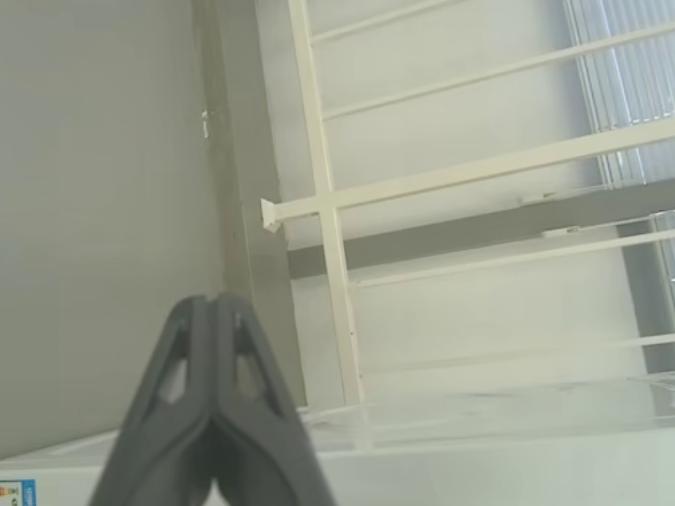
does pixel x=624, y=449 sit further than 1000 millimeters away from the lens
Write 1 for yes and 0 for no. 0
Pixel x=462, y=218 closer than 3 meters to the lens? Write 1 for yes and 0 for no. 1
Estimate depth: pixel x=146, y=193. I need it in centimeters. 102.9 centimeters
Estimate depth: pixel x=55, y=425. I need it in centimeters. 75.5 centimeters
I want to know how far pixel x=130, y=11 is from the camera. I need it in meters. 1.075 meters
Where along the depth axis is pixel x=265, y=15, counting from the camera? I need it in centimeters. 134.8 centimeters
